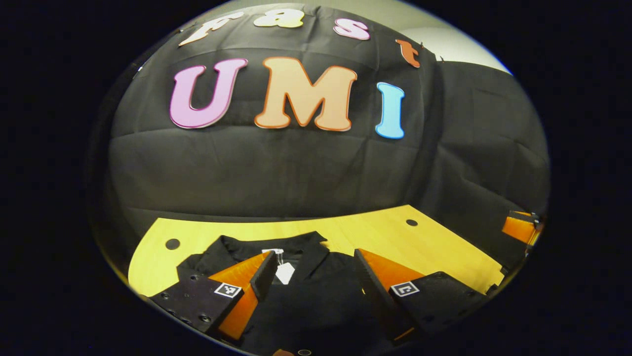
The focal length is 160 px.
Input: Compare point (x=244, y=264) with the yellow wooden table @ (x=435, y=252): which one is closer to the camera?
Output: point (x=244, y=264)
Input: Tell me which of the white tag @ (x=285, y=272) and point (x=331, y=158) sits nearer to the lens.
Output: white tag @ (x=285, y=272)
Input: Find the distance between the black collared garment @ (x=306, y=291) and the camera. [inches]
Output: 8.8
